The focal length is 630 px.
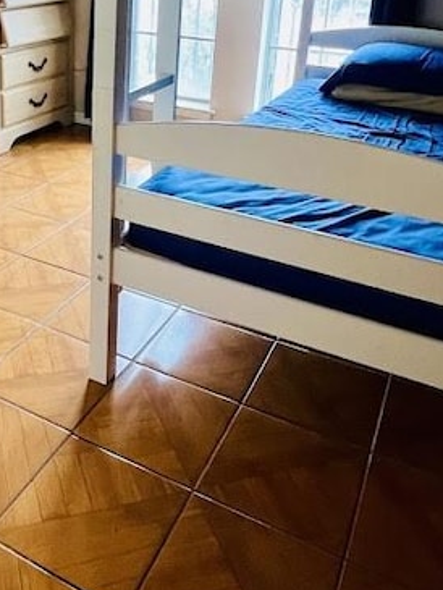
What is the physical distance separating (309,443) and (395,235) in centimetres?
60

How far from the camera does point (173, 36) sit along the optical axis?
2133mm

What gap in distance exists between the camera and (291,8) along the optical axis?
3474 mm

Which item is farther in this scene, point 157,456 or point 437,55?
point 437,55

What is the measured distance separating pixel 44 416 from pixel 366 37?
2.45 metres

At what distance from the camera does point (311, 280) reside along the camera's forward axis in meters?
1.51

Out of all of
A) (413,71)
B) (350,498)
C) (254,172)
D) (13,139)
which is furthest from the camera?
(13,139)

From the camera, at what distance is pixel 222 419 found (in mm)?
1801

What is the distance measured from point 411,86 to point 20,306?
1694 mm

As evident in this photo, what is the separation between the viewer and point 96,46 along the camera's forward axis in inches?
56.1

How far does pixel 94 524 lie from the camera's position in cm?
147

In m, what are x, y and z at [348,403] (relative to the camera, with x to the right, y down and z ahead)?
(0.33, 0.27, 1.93)

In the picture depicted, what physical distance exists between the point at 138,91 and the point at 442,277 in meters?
1.00

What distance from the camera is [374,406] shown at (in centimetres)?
194

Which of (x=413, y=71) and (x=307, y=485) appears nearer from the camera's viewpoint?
(x=307, y=485)

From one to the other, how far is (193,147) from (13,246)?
51.7 inches

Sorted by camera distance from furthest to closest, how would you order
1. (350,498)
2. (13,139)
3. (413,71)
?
(13,139), (413,71), (350,498)

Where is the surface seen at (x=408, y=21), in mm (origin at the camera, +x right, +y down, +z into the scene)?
(907, -1345, 3077)

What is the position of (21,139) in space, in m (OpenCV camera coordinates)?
(-1.22, -0.95, 3.65)

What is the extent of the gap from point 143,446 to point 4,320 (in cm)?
69

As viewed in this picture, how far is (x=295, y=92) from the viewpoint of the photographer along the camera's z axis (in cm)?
266

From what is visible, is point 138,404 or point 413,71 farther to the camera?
point 413,71

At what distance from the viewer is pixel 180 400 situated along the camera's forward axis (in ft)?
6.07
